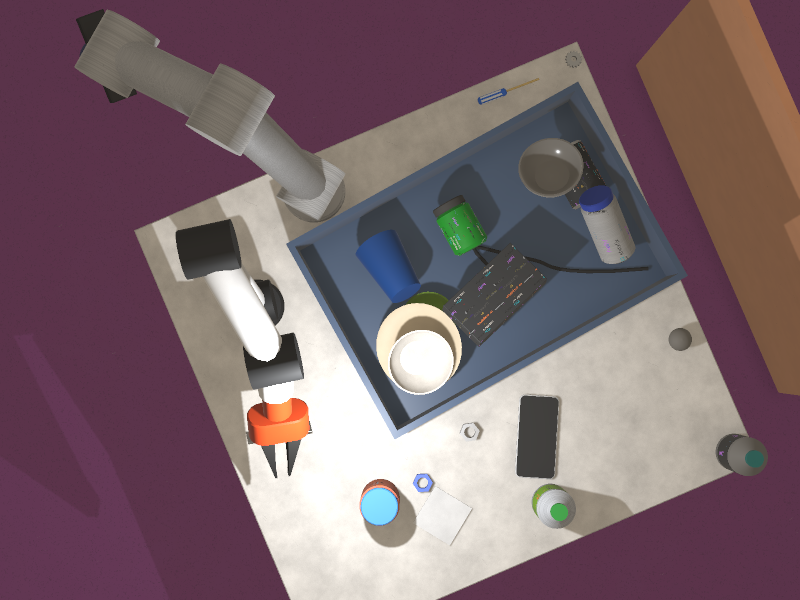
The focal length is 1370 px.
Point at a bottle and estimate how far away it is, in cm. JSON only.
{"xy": [553, 506], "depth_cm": 240.2}
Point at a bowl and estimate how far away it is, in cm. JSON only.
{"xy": [420, 362], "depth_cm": 250.8}
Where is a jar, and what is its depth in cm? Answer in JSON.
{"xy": [606, 224], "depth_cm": 245.1}
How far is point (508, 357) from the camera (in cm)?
255.9
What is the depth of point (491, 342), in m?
2.560
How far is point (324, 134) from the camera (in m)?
3.378
